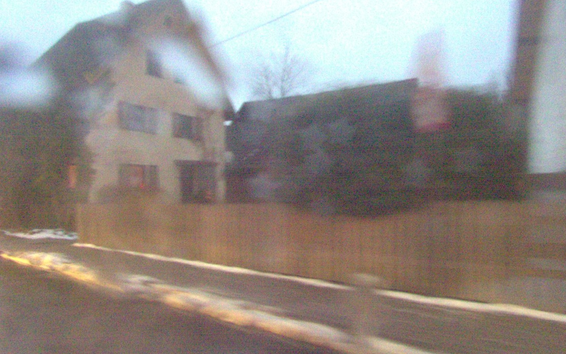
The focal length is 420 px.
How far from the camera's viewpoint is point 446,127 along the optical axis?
18.4ft

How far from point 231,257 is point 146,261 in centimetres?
276

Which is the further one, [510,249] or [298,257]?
[298,257]

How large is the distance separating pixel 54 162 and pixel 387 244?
52.7ft

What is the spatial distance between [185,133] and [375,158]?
55.0 ft

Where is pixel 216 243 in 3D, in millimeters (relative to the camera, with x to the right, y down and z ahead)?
(-1355, 1307, 8463)

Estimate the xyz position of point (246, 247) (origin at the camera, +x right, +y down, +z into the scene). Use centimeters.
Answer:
(-77, 145, 881)

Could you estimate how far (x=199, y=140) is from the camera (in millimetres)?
22035

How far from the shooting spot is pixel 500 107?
18.7 ft

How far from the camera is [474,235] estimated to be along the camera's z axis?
5049mm

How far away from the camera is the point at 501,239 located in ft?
15.7

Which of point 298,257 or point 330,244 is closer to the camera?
point 330,244

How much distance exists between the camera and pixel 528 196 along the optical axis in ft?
19.7

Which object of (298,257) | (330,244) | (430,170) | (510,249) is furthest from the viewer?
(298,257)

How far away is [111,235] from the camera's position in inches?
449

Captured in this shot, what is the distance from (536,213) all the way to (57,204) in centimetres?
1825

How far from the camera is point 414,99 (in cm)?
566

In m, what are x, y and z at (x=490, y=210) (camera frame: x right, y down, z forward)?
(2.51, 0.39, 4.96)

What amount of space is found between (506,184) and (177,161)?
17227 millimetres

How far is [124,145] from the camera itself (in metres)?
18.3

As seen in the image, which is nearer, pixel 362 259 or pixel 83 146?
pixel 362 259

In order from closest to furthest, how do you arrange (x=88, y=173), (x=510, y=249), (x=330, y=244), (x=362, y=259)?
(x=510, y=249) < (x=362, y=259) < (x=330, y=244) < (x=88, y=173)

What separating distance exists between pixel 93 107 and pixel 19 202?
4.87 meters
